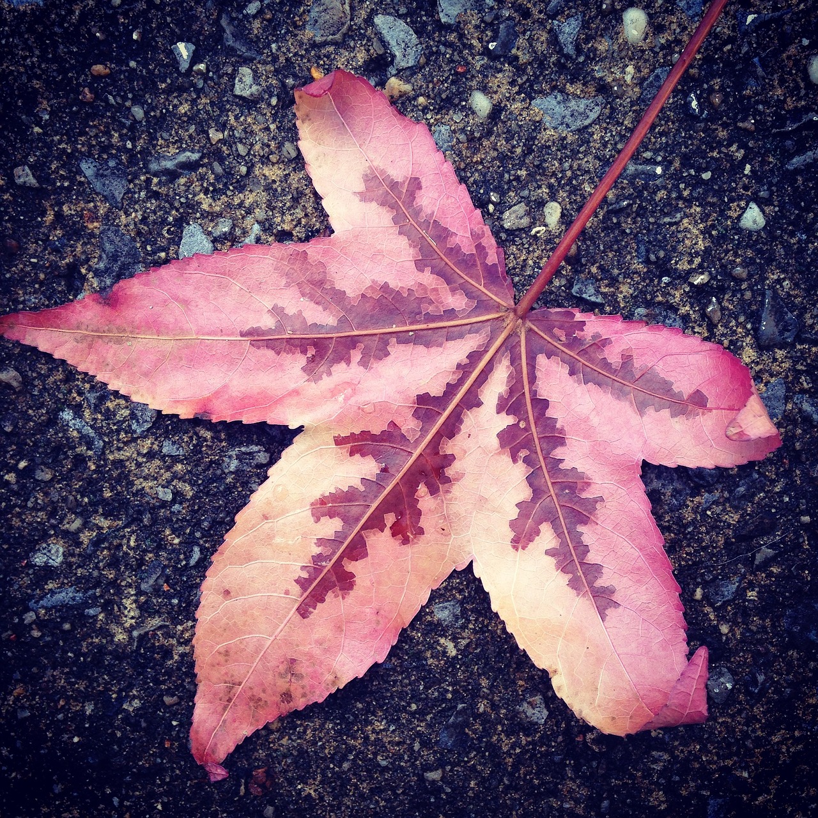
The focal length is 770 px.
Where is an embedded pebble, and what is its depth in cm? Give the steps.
Position in the image: (567, 110)
Opposite edges: (532, 105), (601, 111)
Span in pixels = √((601 − 532)² + (111 − 105)²) = 69 px
True span ≈ 1.2 cm
Depth = focal length × true span / span in pixels = 770 × 1.2 / 69 = 13.4 cm
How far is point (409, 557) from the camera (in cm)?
11.3
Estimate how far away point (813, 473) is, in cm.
13.4
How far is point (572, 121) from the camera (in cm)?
13.2
